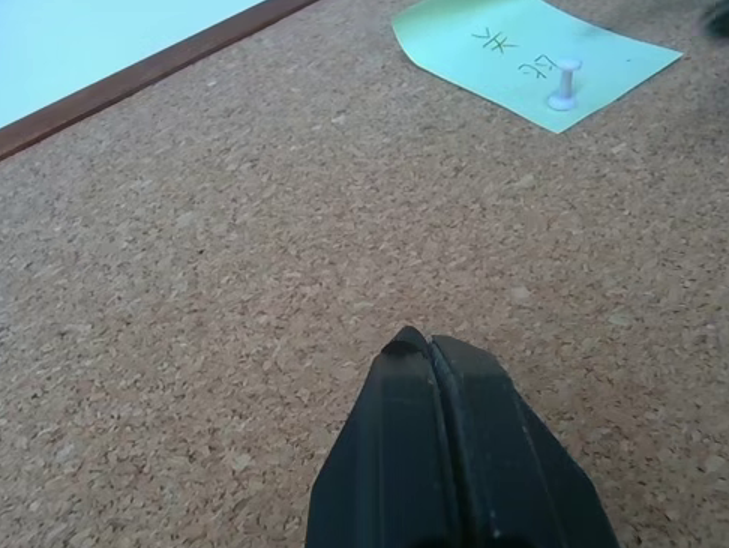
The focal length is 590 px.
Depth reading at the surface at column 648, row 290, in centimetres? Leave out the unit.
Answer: 11.2
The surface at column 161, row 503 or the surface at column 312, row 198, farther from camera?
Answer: surface at column 312, row 198
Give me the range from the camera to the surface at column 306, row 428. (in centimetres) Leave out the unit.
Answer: 10.4
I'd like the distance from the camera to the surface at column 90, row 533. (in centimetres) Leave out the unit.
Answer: 9.7
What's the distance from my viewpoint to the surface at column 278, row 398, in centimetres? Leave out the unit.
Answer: 11.0
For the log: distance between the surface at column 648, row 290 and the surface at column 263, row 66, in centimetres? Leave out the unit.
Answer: 15.4
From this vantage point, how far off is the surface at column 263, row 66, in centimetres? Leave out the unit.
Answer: 21.1
